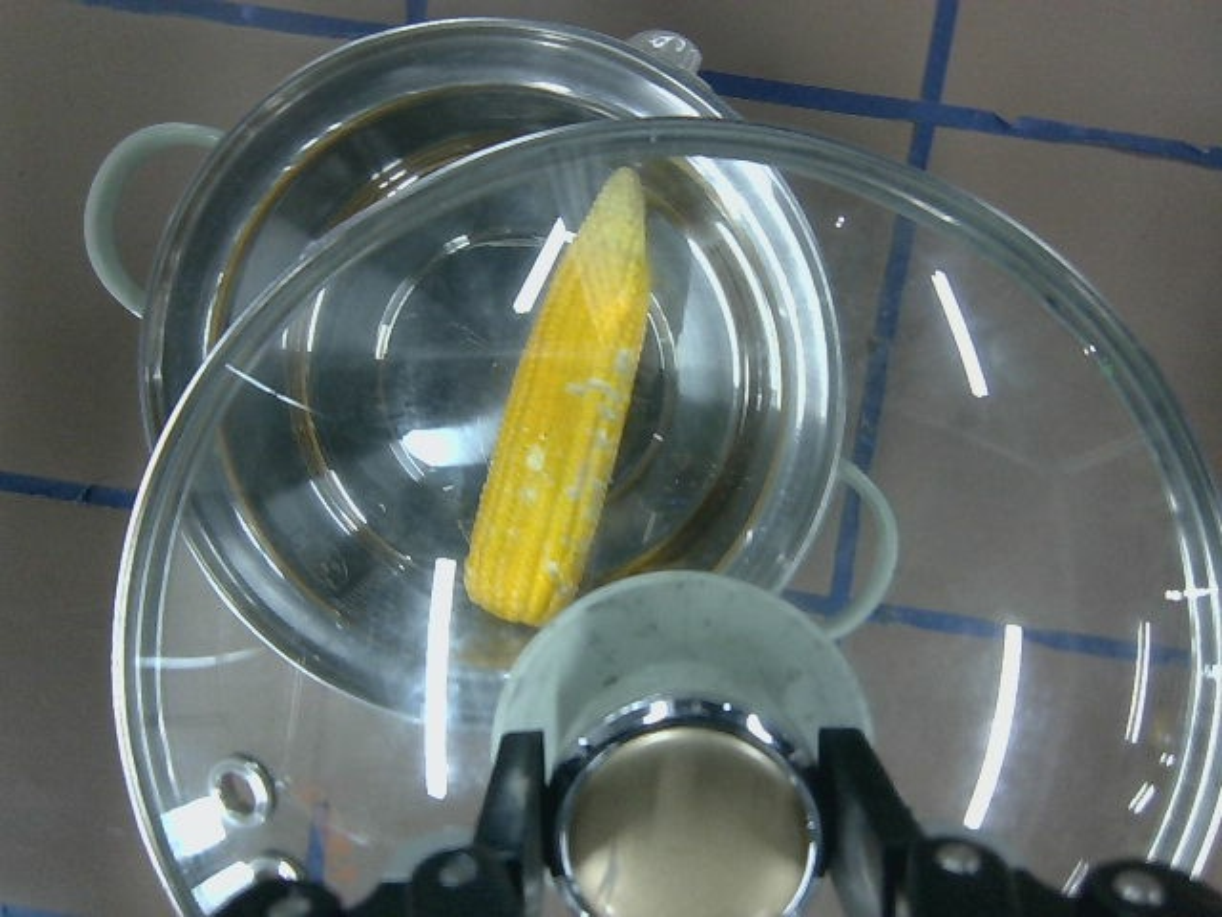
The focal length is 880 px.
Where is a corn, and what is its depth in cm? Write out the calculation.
Pixel: (566, 409)
Edges: (515, 380), (625, 410)
Size in the image = √((625 - 515)² + (410 - 380)²) = 114 px
True size ≈ 4.4 cm
Depth = focal length × true size / size in the image = 880 × 4.4 / 114 = 34.0 cm
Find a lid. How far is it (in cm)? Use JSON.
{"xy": [1033, 660], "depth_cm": 44.2}
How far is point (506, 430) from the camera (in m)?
0.341
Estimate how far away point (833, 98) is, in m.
0.408
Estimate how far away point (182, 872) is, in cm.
19.7
